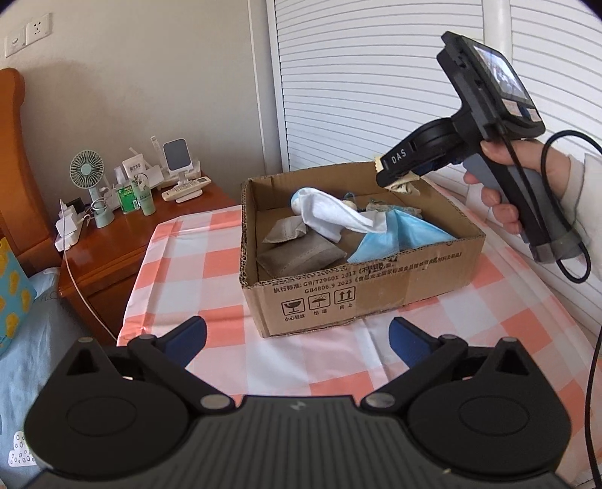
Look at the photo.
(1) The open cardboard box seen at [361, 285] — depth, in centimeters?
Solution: Looking through the camera, the open cardboard box seen at [361, 285] is about 24.8 centimeters away.
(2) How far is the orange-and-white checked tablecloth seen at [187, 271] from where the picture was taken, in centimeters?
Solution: Looking through the camera, the orange-and-white checked tablecloth seen at [187, 271] is about 36.4 centimeters away.
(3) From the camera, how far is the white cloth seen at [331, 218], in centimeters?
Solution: The camera is separated from the white cloth seen at [331, 218] by 32.0 centimeters.
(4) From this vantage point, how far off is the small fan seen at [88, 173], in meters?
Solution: Along the camera's viewing axis, the small fan seen at [88, 173] is 0.548 meters out.
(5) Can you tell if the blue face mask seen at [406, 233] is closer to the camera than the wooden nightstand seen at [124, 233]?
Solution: Yes
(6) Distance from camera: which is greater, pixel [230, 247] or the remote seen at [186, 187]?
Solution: From the camera's viewpoint, the farther of pixel [230, 247] and the remote seen at [186, 187] is the remote seen at [186, 187].
